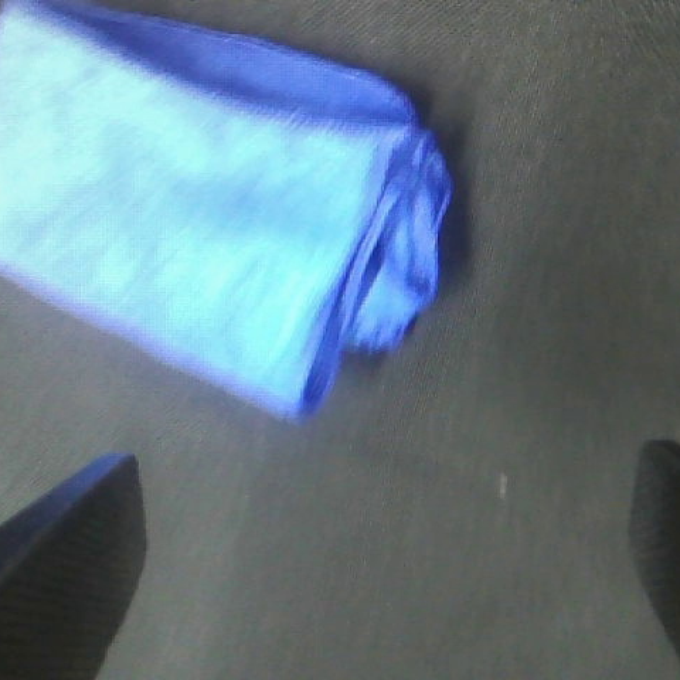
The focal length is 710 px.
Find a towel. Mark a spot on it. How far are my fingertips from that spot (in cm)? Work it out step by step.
Where the fingertips would meet: pixel (382, 499), depth ≈ 12.0 cm
Towel: pixel (211, 200), depth ≈ 24.2 cm
Forward = object depth - fingertip depth = 24.2 - 12.0 = 12.2 cm
Right of the fingertips ≈ -5.8 cm
Down from the fingertips ≈ -7.0 cm
Total distance = √(forward² + right² + down²) = √(12.2² + (-5.8)² + (-7.0)²) = 15.2 cm
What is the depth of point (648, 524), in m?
0.114
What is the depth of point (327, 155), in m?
0.227
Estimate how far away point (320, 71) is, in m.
0.255
